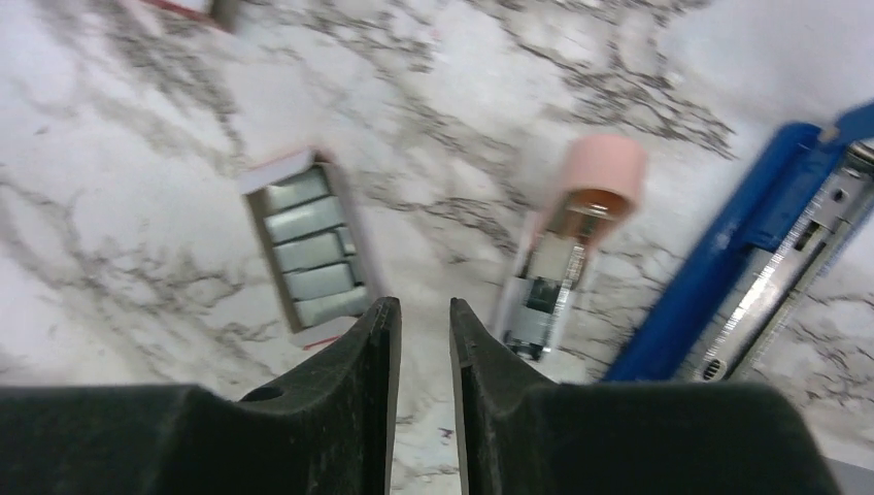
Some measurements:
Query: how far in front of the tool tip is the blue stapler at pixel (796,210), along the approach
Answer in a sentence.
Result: The blue stapler lies ahead of the gripper tips, along the gripper axis, by 2.2 centimetres.
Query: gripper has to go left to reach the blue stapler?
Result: No
